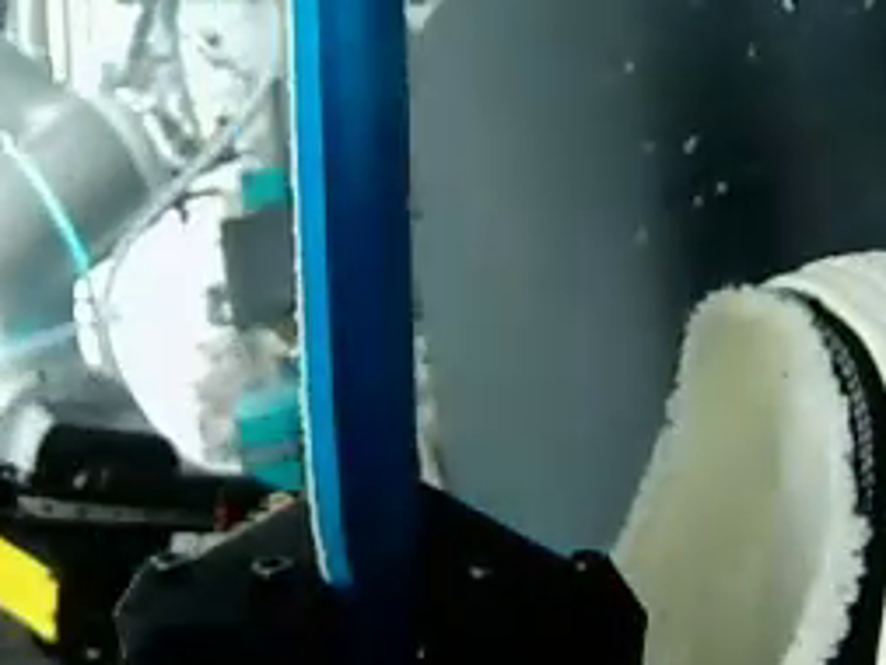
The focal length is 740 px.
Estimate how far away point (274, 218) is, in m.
2.344
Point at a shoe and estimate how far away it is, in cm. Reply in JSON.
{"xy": [828, 526], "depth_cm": 11.1}
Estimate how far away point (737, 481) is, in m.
0.140
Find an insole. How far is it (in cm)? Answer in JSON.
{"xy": [337, 246], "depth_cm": 7.2}
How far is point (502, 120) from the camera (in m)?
0.403
